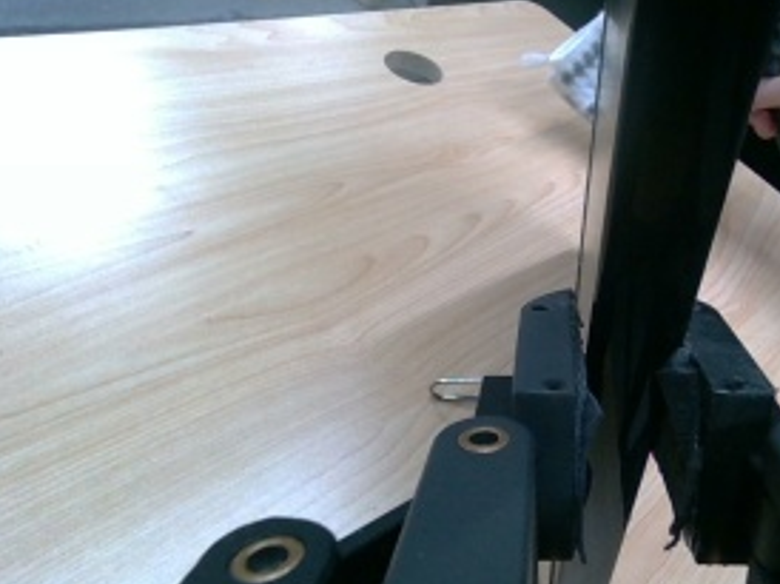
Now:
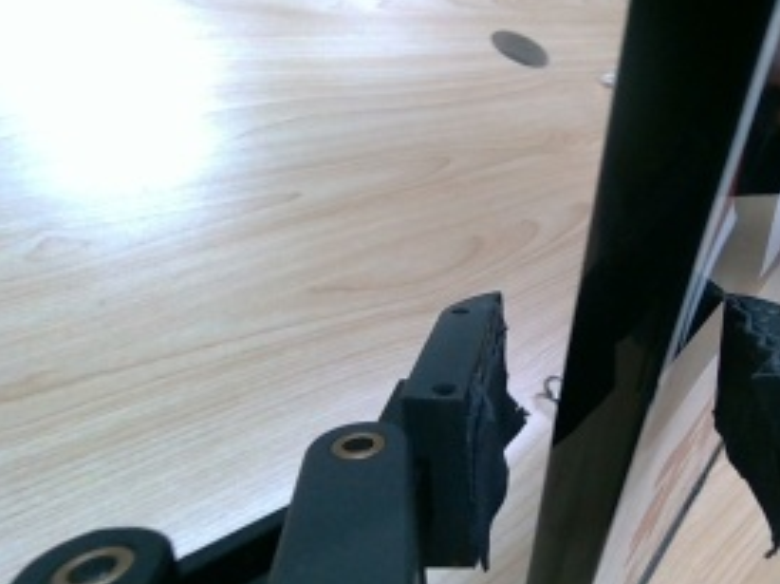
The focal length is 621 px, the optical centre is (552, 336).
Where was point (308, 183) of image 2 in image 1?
[201, 221]
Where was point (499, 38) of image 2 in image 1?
[392, 58]
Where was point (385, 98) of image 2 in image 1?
[277, 130]
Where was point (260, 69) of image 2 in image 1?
[150, 114]
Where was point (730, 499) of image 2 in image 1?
hidden
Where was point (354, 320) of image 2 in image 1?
[248, 345]
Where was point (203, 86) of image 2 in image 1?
[93, 136]
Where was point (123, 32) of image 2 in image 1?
[8, 90]
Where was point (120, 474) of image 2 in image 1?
[26, 505]
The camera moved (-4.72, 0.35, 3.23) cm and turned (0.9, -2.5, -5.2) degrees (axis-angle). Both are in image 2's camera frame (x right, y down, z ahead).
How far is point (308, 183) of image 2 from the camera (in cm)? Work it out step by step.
Same point in image 1: (201, 221)
Lens distortion: small
Without the rotation = (201, 221) rotated by (-0.9, 2.5, 5.2) degrees = (248, 204)
Shift in x = 248 - 308 = -60 px
Pixels from centre = 248 - 552 = -304 px
Depth = (focal length * move right - pixels from centre * move ahead) / shift = (621 * (-4.72) - (-304) * 3.23) / (-60) = (-2931.12 - (-981.92)) / (-60) = -1949.2 / (-60) = 32.5 cm
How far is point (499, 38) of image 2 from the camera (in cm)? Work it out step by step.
Same point in image 1: (392, 58)
Lens distortion: small
Without the rotation = (392, 58) rotated by (-0.9, 2.5, 5.2) degrees = (446, 60)
Shift in x = 446 - 499 = -53 px
Pixels from centre = 446 - 552 = -106 px
Depth = (focal length * move right - pixels from centre * move ahead) / shift = (621 * (-4.72) - (-106) * 3.23) / (-53) = (-2931.12 - (-342.38)) / (-53) = -2588.74 / (-53) = 48.8 cm
